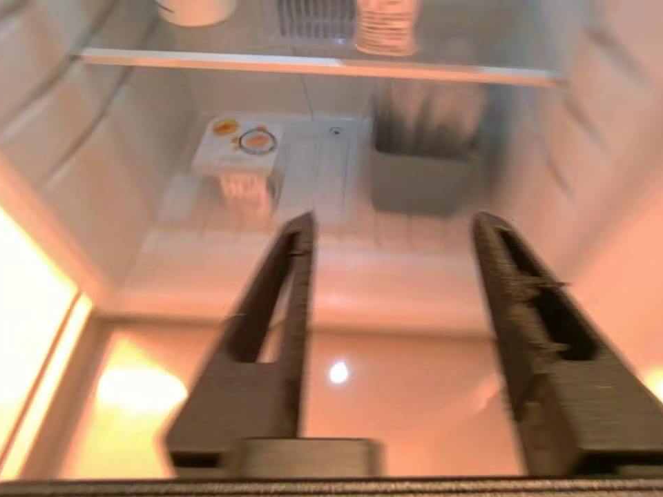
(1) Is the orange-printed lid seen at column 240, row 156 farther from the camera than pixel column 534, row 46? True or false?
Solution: true
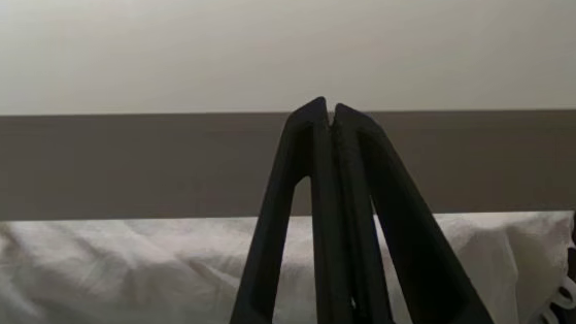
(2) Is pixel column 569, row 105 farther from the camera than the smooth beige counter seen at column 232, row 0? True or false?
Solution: false
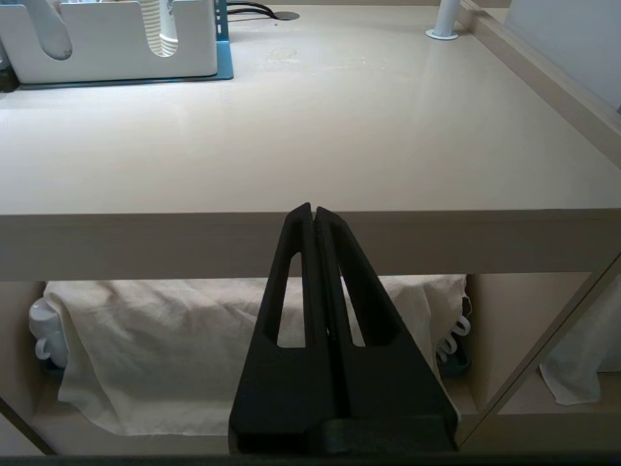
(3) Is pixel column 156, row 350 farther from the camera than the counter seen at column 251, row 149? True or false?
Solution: true
